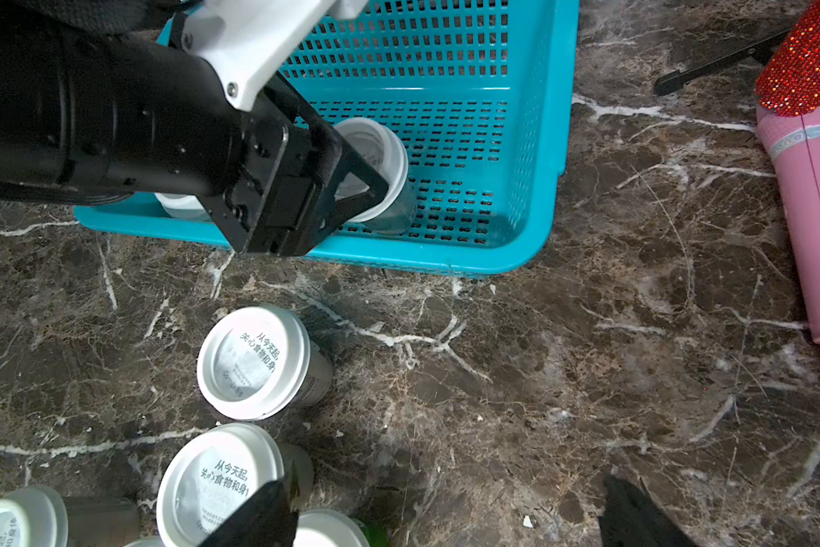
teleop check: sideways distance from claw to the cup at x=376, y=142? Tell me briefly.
49mm to the left.
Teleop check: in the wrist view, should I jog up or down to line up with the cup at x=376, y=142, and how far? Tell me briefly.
Jog 56mm up.
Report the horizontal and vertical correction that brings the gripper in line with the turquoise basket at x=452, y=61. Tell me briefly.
The move is 7mm to the right and 112mm up.
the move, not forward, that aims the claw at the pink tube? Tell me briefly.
Just 257mm to the right and 58mm up.
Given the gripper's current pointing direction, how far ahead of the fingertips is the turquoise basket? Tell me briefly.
The turquoise basket: 353mm.
